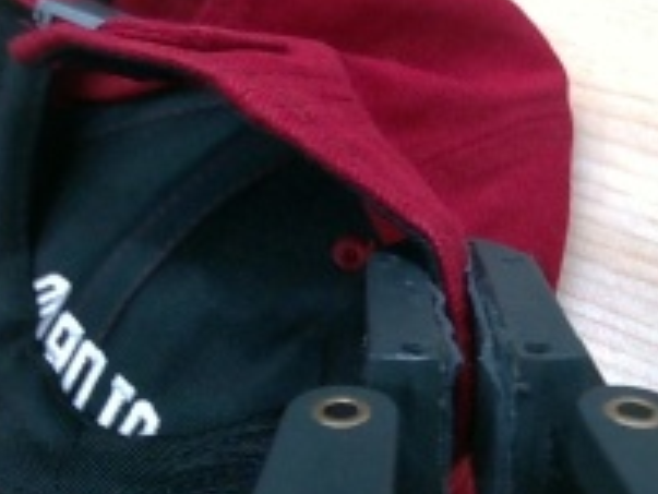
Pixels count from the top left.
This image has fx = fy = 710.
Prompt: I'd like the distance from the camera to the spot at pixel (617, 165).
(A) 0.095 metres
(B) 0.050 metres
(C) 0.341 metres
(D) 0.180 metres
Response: (D) 0.180 metres

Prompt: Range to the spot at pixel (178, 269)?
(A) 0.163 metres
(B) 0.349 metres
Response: (A) 0.163 metres

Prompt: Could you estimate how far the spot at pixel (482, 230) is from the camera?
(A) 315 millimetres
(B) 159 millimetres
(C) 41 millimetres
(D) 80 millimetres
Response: (B) 159 millimetres

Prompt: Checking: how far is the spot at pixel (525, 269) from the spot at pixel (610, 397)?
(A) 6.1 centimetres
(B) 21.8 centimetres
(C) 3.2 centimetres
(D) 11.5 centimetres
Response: (C) 3.2 centimetres

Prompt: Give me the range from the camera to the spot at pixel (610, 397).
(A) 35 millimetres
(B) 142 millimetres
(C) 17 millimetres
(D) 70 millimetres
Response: (D) 70 millimetres

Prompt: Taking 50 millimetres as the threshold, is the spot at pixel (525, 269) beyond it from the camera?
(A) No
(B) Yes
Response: (B) Yes

